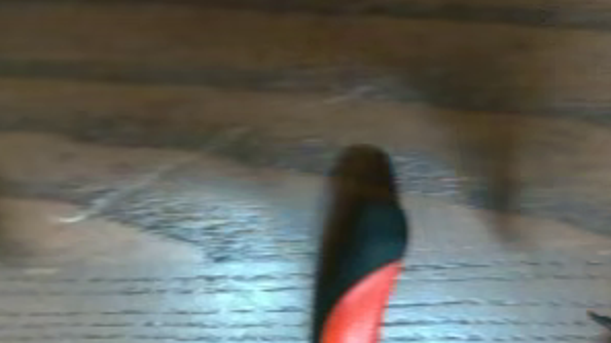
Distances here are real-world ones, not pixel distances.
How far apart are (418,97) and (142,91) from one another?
0.155ft

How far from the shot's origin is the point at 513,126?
0.388ft

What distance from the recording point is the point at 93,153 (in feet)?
0.388

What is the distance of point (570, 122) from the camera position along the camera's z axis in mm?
118

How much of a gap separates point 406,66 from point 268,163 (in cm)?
2.9

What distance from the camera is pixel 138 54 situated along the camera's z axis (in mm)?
113

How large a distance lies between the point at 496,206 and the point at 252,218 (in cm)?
4.4

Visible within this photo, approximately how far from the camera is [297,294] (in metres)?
0.126

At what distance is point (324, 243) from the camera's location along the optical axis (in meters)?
0.123

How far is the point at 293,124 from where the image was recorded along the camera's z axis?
0.118 m

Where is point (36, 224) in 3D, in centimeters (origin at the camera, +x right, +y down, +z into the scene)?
(-5.1, 1.0, 12.2)

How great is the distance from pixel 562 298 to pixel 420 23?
5.8cm

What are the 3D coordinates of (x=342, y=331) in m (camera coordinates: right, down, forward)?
(0.006, 0.027, 0.113)

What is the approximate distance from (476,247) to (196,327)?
0.055 metres

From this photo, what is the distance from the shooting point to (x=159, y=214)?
0.122 metres

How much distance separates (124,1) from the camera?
111mm

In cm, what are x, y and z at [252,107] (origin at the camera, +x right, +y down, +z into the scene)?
(-0.9, -1.1, 11.6)
